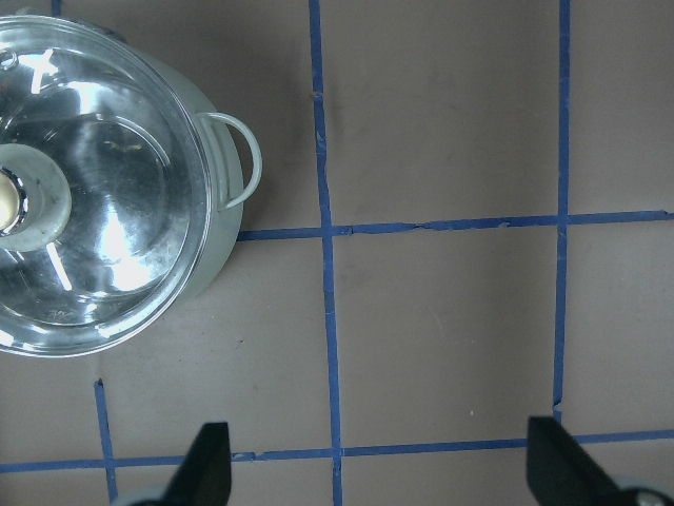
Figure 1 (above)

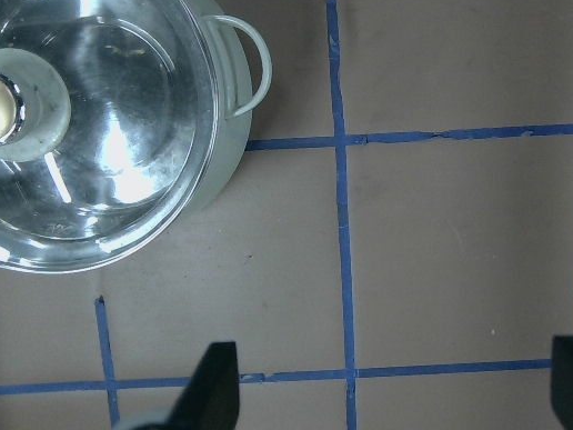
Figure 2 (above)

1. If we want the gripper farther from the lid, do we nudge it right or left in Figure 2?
right
